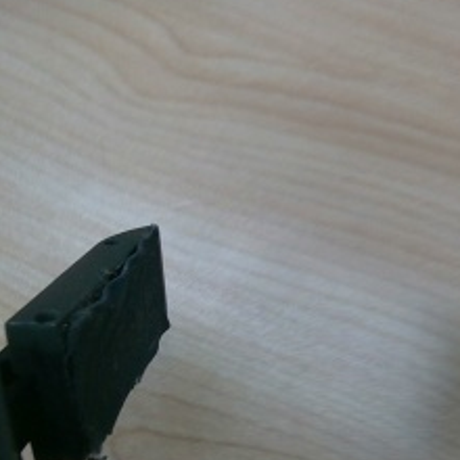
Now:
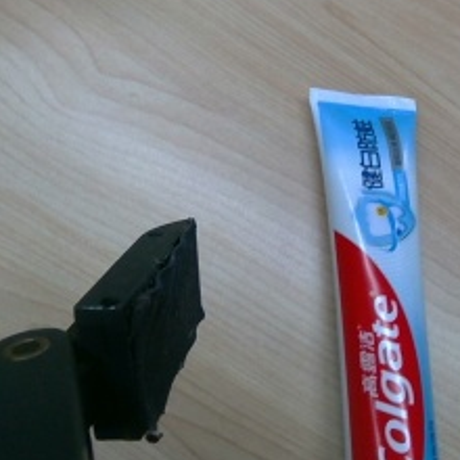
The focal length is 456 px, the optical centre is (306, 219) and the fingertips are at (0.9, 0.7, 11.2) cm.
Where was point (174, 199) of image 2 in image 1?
[320, 195]
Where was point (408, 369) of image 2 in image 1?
out of view
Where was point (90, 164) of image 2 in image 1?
[188, 163]
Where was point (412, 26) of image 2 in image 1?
out of view
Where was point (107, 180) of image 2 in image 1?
[216, 182]
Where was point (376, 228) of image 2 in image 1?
out of view
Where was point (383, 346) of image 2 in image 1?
out of view
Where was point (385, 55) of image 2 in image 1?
out of view
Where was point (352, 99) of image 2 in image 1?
out of view
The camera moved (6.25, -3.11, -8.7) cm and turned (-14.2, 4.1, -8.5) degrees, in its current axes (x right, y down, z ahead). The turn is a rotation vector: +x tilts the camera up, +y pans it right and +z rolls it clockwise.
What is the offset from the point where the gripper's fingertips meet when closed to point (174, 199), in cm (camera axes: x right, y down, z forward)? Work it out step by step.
Same point in image 1: (320, 195)
Lens distortion: small
With the camera's turn undone = (320, 195) rotated by (14.2, -4.1, 8.5) degrees = (299, 78)
Shift in x = 299 - 174 = 125 px
Pixels from centre = 299 - 306 = -7 px
Depth = (focal length · move right - pixels from centre · move ahead) / shift = (456 · 6.25 - (-7) · (-8.7)) / 125 = (2850 - 60.9) / 125 = 2789.1 / 125 = 22.3 cm
Right of the camera = (x - centre x) · depth / focal length = (174 - 306) · 22.3 / 456 = -6.5 cm
Down from the camera = (y - centre y) · depth / focal length = (199 - 219) · 22.3 / 456 = -1.0 cm
Offset = (right, down, depth) - fingertips = (-6.5, -1.0, 22.3) - (0.9, 0.7, 11.2) = (-7.4, -1.7, 11.1) cm
Between the fingers? no
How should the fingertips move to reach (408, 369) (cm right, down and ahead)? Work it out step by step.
Same point in image 1: out of view, so can't triangulate
Depth by eye ≈ 18.3 cm
Right of the camera = (x - centre x) · depth / focal length = (408 - 306) · 18.3 / 456 = 4.1 cm
Down from the camera = (y - centre y) · depth / focal length = (369 - 219) · 18.3 / 456 = 6.0 cm
Offset = (right, down, depth) - fingertips = (4.1, 6.0, 18.3) - (0.9, 0.7, 11.2) = (3.2, 5.3, 7.1) cm
Between the fingers? no
